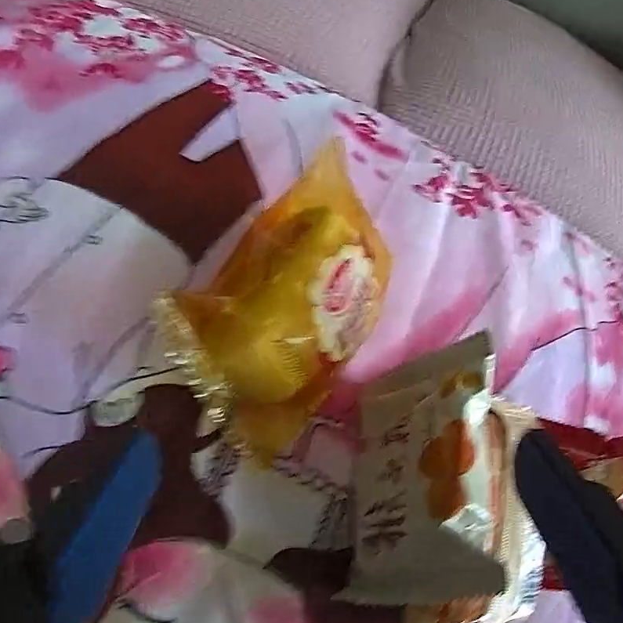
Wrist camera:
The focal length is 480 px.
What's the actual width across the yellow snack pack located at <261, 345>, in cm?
Around 5.5cm
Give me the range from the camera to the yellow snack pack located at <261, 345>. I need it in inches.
Around 5.7in
